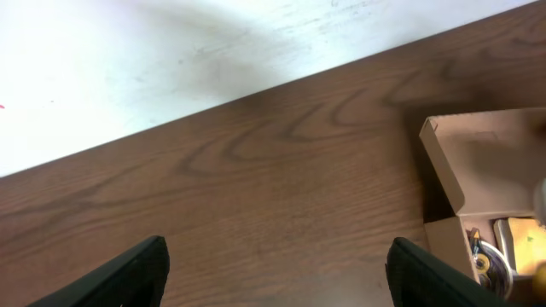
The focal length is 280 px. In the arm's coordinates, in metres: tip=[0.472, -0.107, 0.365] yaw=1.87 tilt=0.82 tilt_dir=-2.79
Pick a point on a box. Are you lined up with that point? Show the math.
Box: at (484, 145)
Where the gripper would land, going straight down: (285, 258)
Error right in the picture ≈ 0.289 m
Error up in the picture ≈ 0.154 m
Picture right, in the arm's axes = (cos(yaw), sin(yaw)) = (cos(1.87), sin(1.87)) = (-0.295, 0.956)
Picture up, in the arm's axes = (-sin(yaw), cos(yaw)) = (-0.956, -0.295)
Move = error right · picture right + error up · picture up = 0.289 · (-0.295, 0.956) + 0.154 · (-0.956, -0.295) = (-0.232, 0.231) m
New position = tip + move = (0.472, -0.107) + (-0.232, 0.231) = (0.240, 0.124) m
Length of the move = √((-0.232)² + 0.231²) = 0.327 m
Lined up (within 0.02 m)? 0.327 ≥ 0.02, so no
